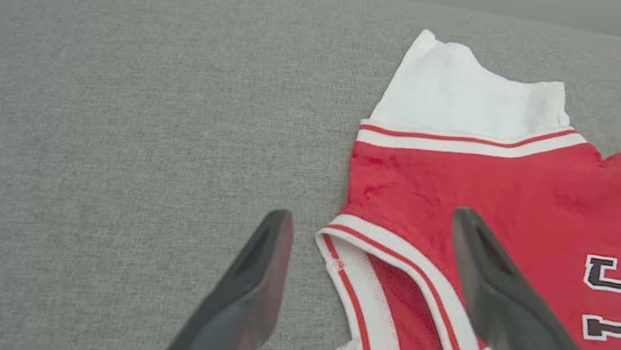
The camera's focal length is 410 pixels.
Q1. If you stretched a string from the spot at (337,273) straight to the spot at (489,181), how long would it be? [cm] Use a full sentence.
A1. The direct distance between the spot at (337,273) and the spot at (489,181) works out to 11.3 centimeters.

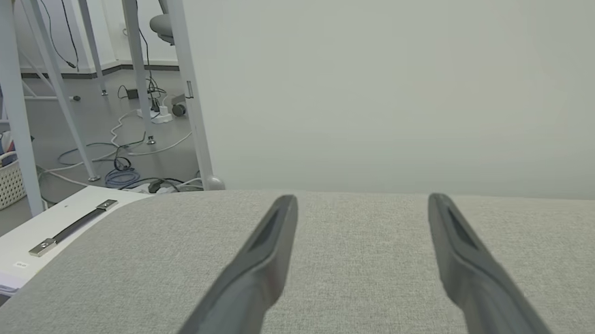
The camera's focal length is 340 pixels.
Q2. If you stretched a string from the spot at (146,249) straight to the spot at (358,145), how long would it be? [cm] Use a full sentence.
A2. The direct distance between the spot at (146,249) and the spot at (358,145) works out to 43.3 centimeters.

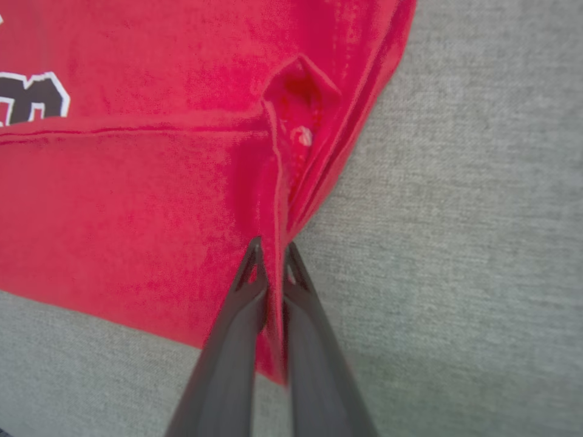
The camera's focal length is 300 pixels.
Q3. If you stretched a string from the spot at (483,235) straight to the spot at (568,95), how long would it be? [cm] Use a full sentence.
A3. The direct distance between the spot at (483,235) and the spot at (568,95) works out to 4.7 centimeters.

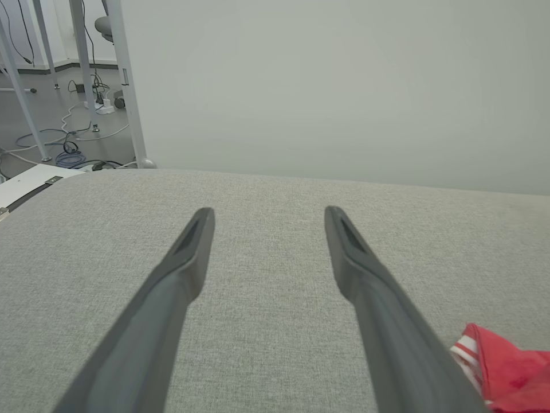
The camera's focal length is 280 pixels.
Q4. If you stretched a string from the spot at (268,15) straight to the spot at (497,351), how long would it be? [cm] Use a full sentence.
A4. The direct distance between the spot at (268,15) and the spot at (497,351) works out to 56.3 centimeters.

